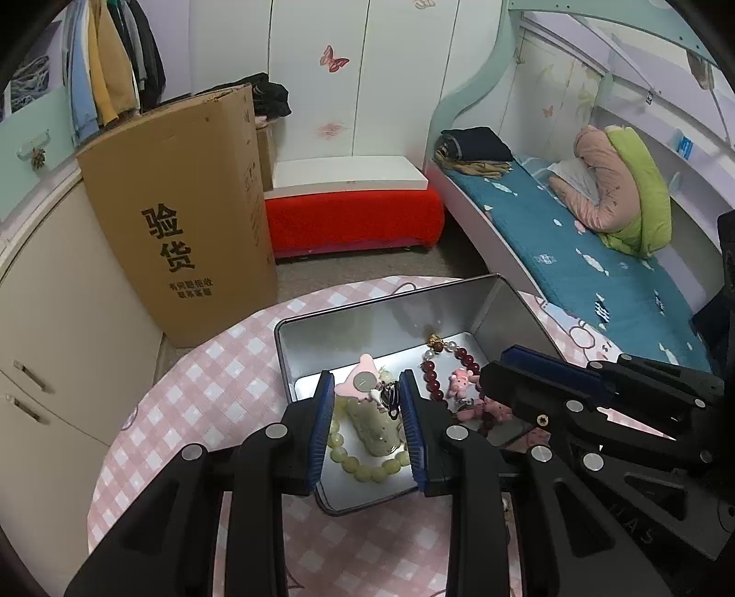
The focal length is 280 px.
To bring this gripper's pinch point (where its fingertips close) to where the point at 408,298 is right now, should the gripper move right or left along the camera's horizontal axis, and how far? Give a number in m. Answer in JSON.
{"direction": "right", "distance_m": 0.022}

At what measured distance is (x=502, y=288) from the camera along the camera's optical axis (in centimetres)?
17.4

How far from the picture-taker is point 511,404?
0.10 metres

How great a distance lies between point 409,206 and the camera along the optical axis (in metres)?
1.15

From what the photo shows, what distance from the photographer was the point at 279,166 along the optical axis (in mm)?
1154

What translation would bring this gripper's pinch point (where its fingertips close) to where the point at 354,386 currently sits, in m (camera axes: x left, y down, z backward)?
(0.007, 0.002, -0.001)

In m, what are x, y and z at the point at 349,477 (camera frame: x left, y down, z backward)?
(0.012, 0.102, -0.149)

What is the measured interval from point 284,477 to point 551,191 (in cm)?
163.0

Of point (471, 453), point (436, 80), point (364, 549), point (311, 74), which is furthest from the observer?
point (436, 80)

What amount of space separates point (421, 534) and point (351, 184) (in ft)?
3.75

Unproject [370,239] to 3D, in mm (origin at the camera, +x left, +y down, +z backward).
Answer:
(-3, -305, -1250)

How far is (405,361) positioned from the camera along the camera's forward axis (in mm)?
204

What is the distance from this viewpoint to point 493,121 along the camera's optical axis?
119.6 centimetres

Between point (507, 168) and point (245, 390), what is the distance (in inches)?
57.48

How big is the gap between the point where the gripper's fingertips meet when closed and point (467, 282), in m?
0.09

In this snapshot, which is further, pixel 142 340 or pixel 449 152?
pixel 449 152

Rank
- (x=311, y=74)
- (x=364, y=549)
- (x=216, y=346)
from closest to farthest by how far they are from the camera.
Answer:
(x=364, y=549), (x=216, y=346), (x=311, y=74)

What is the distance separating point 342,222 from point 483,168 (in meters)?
0.69

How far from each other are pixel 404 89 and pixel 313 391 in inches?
54.55

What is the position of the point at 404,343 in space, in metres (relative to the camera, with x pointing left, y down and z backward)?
(-0.025, 0.025, -0.200)

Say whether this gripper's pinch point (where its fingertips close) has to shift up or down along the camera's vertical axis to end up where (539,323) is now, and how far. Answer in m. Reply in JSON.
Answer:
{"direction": "up", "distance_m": 0.026}

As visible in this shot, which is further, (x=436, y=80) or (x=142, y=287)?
(x=436, y=80)

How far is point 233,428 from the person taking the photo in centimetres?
16.1

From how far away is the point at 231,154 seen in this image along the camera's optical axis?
51.8 centimetres

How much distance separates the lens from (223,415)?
0.17 metres

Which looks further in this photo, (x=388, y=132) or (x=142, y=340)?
(x=388, y=132)

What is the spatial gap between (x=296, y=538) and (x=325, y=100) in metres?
1.41
